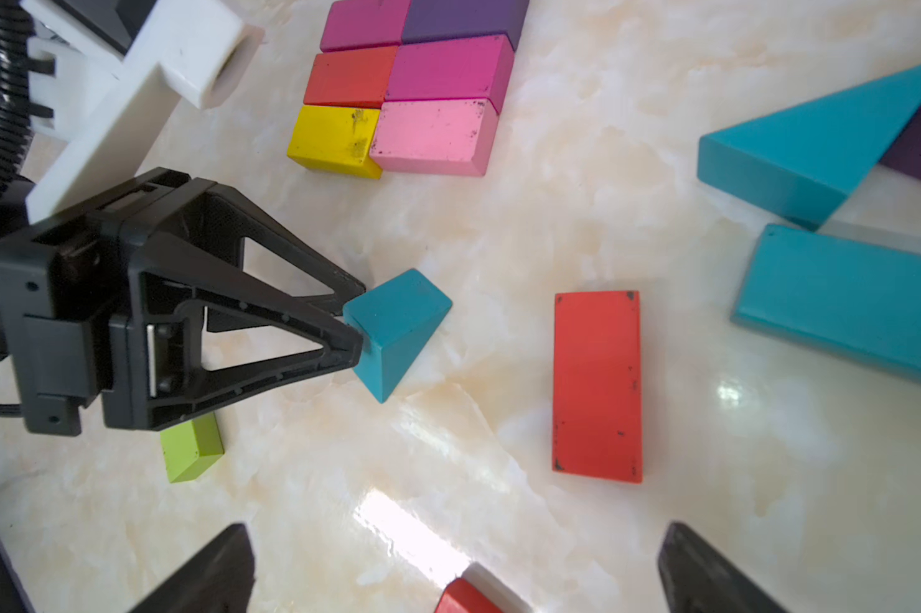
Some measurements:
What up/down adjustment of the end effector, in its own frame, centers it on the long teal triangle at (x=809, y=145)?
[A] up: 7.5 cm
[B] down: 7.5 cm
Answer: [A]
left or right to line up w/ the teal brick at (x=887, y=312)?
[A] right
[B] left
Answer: [A]
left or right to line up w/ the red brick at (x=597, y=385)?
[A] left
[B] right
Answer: [B]
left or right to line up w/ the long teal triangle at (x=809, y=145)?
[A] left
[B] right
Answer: [B]
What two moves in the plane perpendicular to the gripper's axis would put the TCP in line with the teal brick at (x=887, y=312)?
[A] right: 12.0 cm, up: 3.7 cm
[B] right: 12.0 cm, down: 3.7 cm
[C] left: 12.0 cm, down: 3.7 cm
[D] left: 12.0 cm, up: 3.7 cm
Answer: [A]
